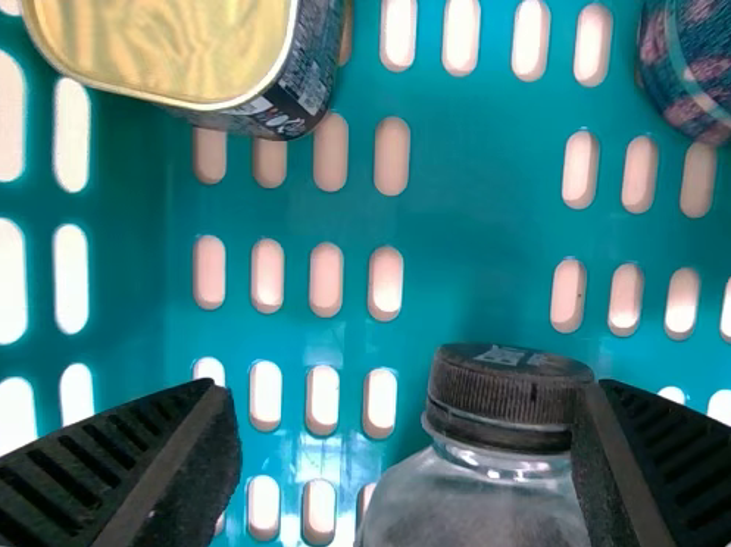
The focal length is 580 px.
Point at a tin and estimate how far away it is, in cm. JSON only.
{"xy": [244, 66], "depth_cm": 11.6}
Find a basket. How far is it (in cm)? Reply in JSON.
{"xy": [728, 300], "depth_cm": 17.6}
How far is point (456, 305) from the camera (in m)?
0.17
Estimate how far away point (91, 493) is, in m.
0.08
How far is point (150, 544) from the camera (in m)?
0.08
